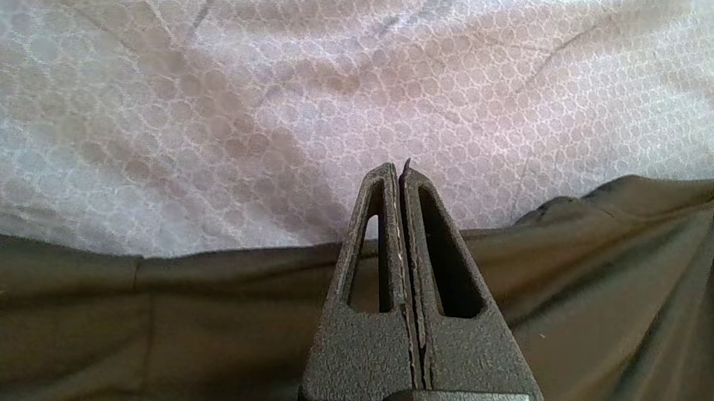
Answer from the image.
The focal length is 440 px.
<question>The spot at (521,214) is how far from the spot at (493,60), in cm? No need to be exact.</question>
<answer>Best guess: 7cm.</answer>
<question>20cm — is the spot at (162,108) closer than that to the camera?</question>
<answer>yep</answer>
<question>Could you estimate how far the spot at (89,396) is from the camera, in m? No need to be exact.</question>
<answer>0.12m or so.</answer>
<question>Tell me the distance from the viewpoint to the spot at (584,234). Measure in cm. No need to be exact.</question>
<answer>Roughly 18cm from the viewpoint.</answer>
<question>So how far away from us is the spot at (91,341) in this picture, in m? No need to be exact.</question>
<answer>0.12m.</answer>
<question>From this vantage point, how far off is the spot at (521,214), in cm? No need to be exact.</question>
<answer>The spot at (521,214) sits about 18cm away.</answer>
